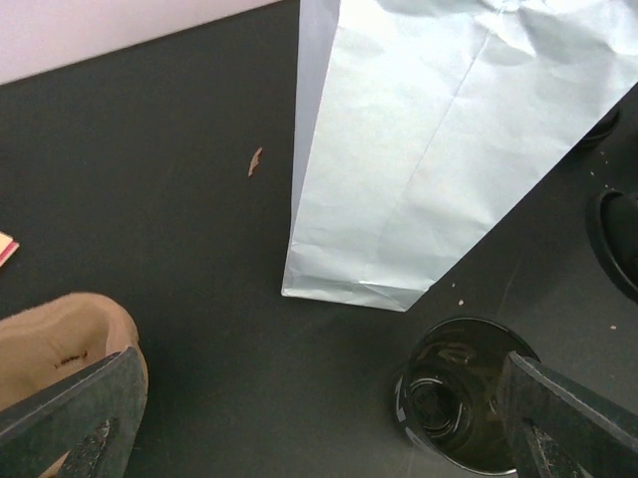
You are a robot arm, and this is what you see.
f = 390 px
Operator: Because of the bag seen at (440, 107), which side of the frame is the safe lane, right or left?
Robot: Left
Operator: Which way, left or right, should the robot turn its wrist to bring the bag seen at (440, 107) to the middle of the picture?
Robot: Right
